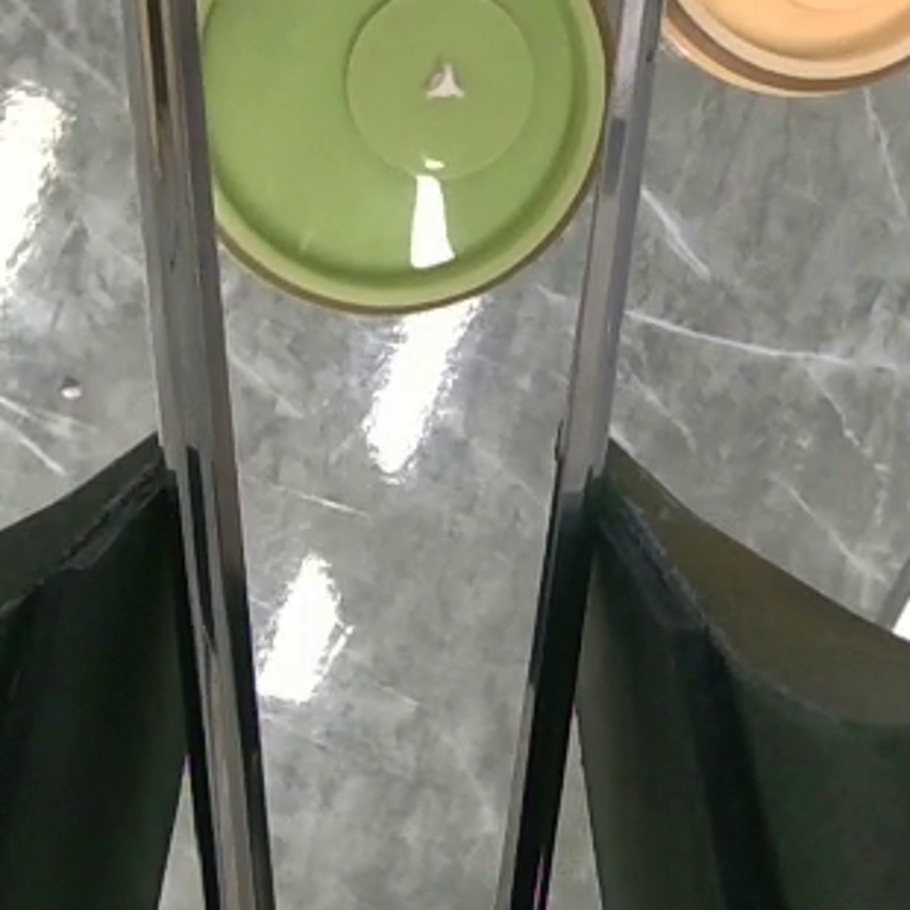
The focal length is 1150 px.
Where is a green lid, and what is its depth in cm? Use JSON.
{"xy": [397, 24], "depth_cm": 27.7}
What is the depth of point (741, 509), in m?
0.343
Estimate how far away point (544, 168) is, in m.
0.296
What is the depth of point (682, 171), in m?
0.313
